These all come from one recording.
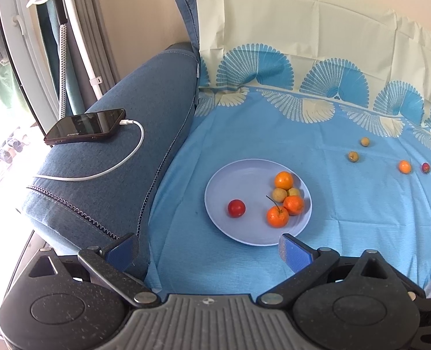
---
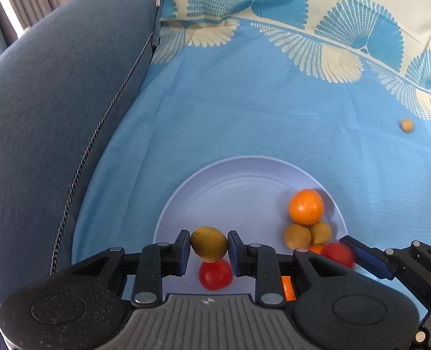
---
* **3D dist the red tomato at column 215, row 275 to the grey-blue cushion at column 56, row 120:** 207 mm
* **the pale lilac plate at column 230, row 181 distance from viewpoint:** 225 mm
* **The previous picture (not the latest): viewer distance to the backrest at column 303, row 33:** 536 mm
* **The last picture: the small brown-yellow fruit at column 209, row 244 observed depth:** 125 mm
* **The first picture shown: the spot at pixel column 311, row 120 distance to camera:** 576 mm
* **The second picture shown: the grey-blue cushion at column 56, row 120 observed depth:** 161 mm
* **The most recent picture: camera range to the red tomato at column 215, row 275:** 171 mm
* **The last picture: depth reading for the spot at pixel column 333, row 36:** 365 mm
